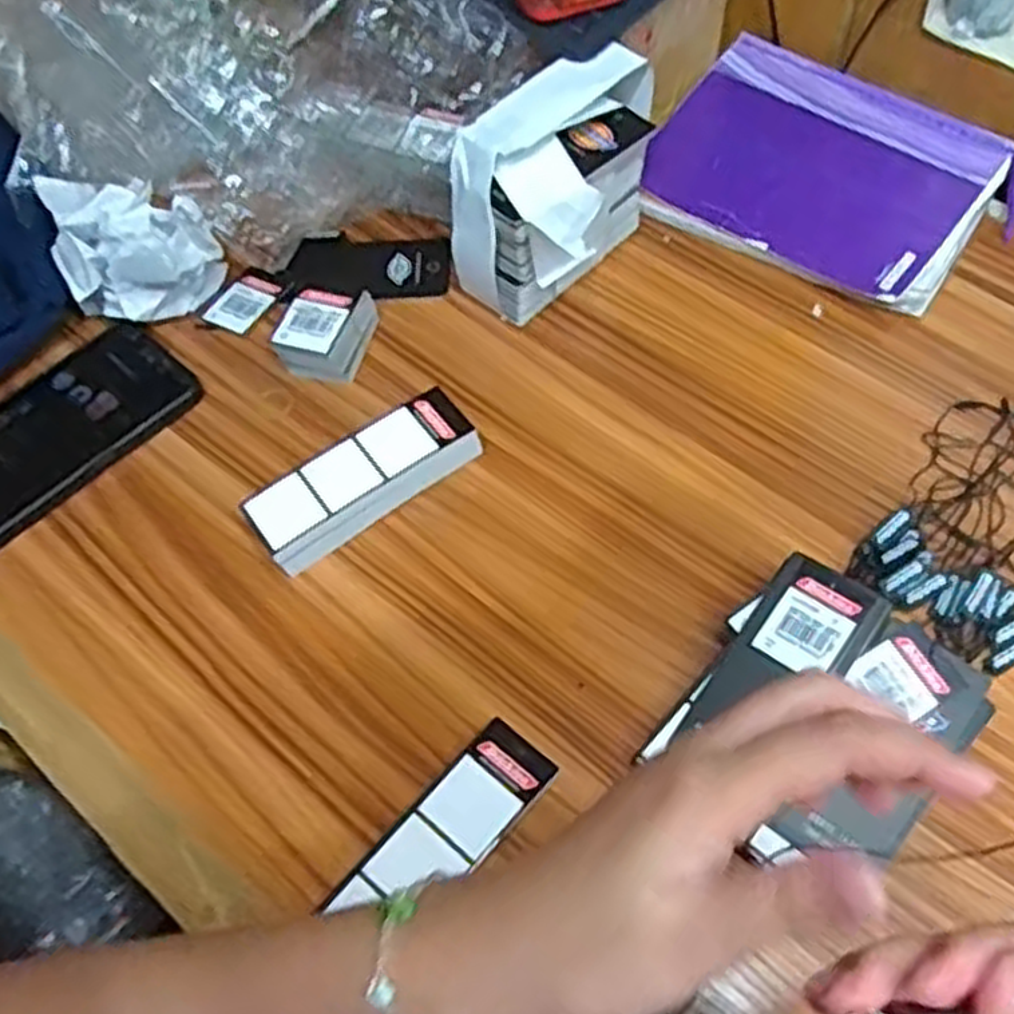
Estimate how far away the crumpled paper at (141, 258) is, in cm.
54.9
